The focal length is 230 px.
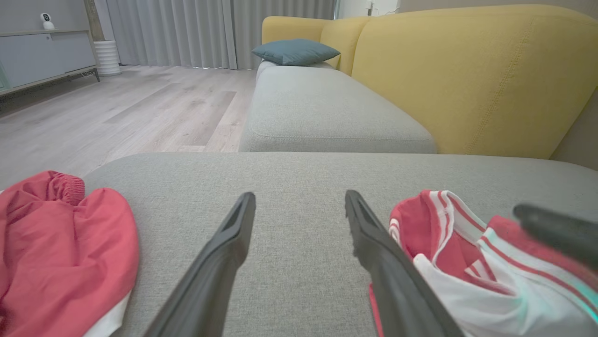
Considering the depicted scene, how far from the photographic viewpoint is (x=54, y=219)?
21.1cm

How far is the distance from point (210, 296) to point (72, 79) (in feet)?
11.406

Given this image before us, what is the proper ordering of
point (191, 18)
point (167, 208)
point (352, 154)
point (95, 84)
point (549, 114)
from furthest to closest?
point (191, 18)
point (95, 84)
point (549, 114)
point (352, 154)
point (167, 208)

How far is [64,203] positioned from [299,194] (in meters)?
0.264

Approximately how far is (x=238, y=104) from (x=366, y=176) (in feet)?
5.872

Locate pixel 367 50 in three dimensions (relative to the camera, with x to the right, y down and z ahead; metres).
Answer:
(0.382, -0.712, 1.253)

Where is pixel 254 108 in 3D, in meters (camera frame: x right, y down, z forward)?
(-0.143, -0.230, 0.743)

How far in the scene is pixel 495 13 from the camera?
540mm

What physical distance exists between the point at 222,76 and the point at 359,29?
1.947 metres

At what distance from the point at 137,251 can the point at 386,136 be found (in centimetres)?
59.2

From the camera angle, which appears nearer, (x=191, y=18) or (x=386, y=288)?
(x=386, y=288)

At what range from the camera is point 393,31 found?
99.0 centimetres

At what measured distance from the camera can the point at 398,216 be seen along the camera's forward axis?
185mm

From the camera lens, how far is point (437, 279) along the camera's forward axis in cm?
14.1

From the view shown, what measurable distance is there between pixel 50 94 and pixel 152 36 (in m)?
1.722

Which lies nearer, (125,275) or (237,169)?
(125,275)

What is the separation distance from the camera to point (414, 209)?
190 millimetres

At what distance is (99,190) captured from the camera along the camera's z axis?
0.864ft

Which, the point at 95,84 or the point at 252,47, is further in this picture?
the point at 252,47

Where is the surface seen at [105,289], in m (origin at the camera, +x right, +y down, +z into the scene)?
(-0.150, 0.087, 0.170)

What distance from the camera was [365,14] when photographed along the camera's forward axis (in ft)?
6.683

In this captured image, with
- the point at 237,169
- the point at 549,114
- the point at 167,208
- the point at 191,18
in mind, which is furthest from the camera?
the point at 191,18

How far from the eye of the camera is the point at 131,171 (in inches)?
13.84
